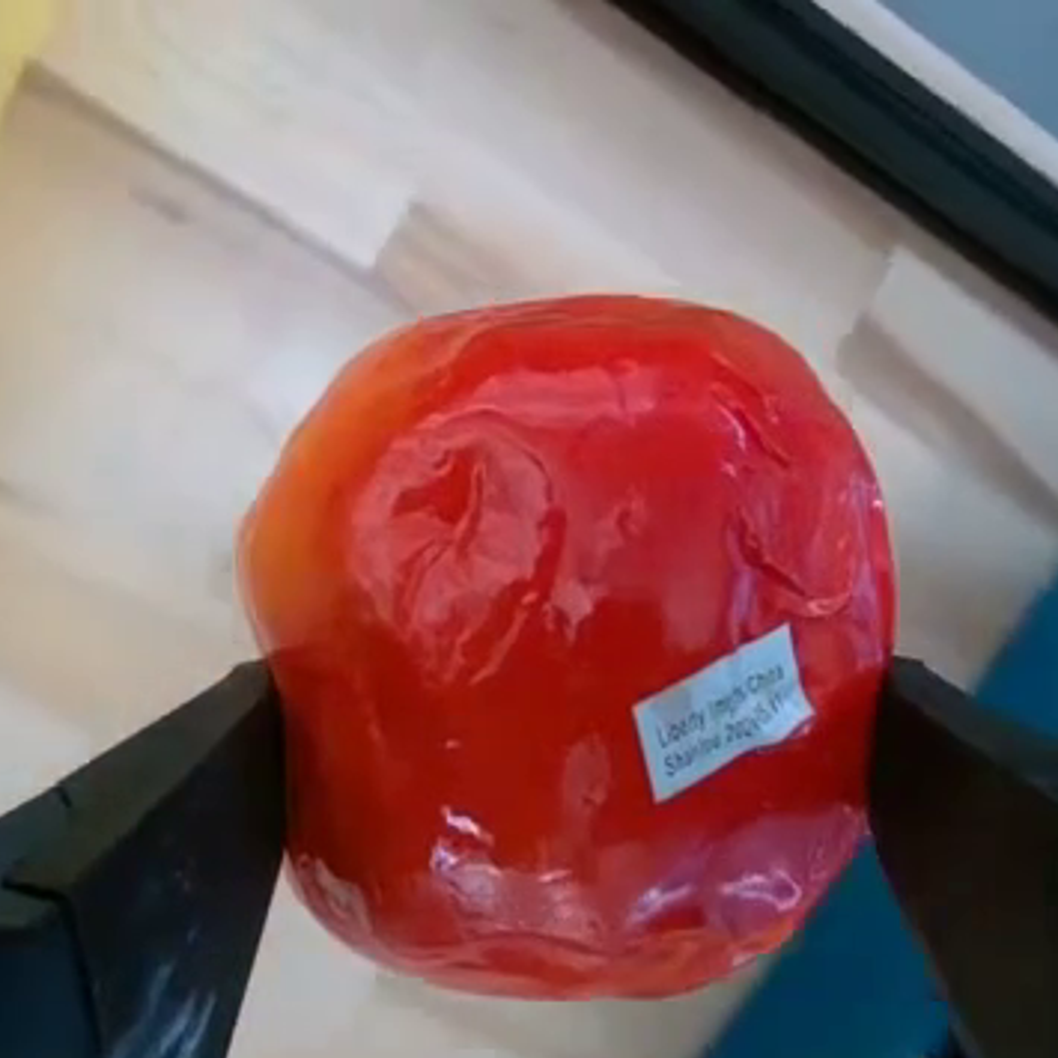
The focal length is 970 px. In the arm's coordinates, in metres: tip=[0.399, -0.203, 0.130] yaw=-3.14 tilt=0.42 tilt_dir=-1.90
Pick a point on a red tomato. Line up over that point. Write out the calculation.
Red tomato: pixel (567, 567)
Spot straight below the gripper: (577, 706)
Error right in the image ≈ -0.006 m
Error up in the image ≈ 0.015 m
Image right, in the arm's axes = (cos(yaw), sin(yaw)) = (cos(-3.14), sin(-3.14)) = (-1.000, -0.002)
Image up, in the arm's axes = (-sin(yaw), cos(yaw)) = (0.002, -1.000)
Move = error right × image right + error up × image up = -0.006 × (-1.000, -0.002) + 0.015 × (0.002, -1.000) = (0.006, -0.015) m
Target = tip + move = (0.399, -0.203) + (0.006, -0.015) = (0.405, -0.218) m
Length of the move = √(0.006² + (-0.015)²) = 0.016 m
Lined up already (within 0.02 m)? 0.016 < 0.02, so yes
